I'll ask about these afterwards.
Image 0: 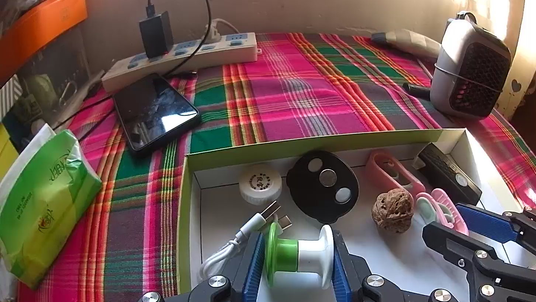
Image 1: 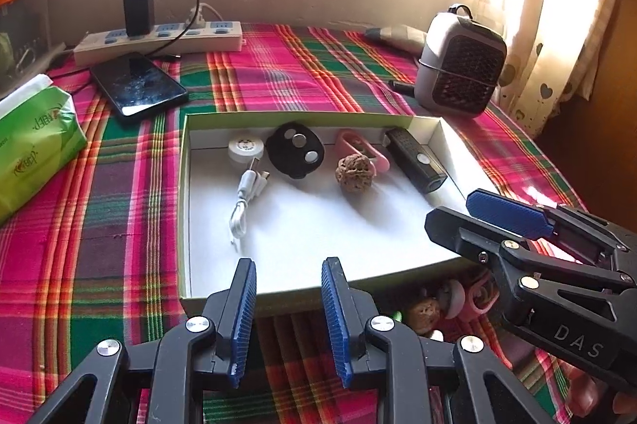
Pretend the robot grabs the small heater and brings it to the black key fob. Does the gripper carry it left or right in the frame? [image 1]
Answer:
Left.
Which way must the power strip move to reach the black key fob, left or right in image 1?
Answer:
Right.
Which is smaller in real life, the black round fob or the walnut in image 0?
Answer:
The walnut.
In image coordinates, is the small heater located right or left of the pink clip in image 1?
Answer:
Right.
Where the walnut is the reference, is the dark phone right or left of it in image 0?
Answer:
Left.
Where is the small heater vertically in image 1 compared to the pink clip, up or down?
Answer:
Up.
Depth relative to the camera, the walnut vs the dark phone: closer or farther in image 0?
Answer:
Closer.
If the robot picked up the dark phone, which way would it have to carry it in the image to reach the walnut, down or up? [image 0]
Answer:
Down.
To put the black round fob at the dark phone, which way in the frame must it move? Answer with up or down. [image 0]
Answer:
Up.
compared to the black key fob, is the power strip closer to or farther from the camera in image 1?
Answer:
Farther.
